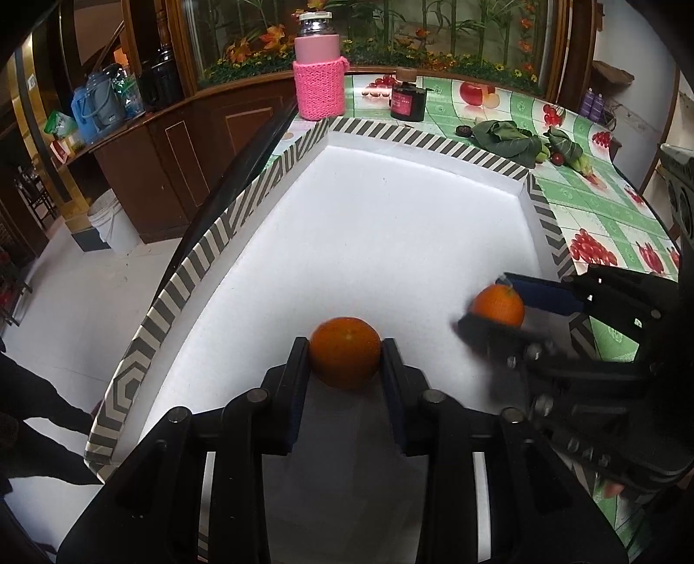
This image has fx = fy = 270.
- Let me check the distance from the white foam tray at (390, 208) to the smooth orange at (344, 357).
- roughly 149 millimeters
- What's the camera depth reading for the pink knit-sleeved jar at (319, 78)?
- roughly 304 millimeters
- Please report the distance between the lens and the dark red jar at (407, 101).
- roughly 335 millimeters
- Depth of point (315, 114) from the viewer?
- roughly 355 millimeters
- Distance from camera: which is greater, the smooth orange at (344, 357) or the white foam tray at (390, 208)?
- the white foam tray
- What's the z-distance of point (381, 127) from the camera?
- roughly 249 millimeters
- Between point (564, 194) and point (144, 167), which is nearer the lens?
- point (564, 194)
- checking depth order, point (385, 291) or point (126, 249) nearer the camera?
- point (385, 291)
